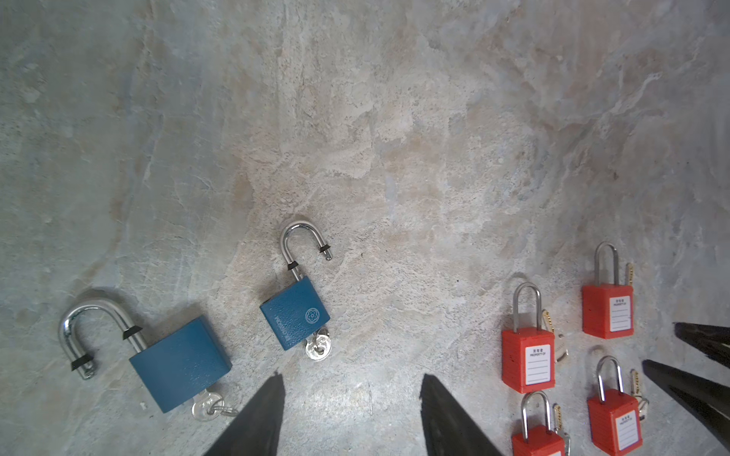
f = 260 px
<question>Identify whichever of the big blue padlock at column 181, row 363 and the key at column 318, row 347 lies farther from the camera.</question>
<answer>The key</answer>
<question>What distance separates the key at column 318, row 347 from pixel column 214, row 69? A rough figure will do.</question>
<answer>20 centimetres</answer>
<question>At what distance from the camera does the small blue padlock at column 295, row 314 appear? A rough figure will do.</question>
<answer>18 centimetres</answer>
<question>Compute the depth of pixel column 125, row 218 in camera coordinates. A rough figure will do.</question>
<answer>16 centimetres</answer>
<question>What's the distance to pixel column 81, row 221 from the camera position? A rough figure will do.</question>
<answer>16 centimetres</answer>
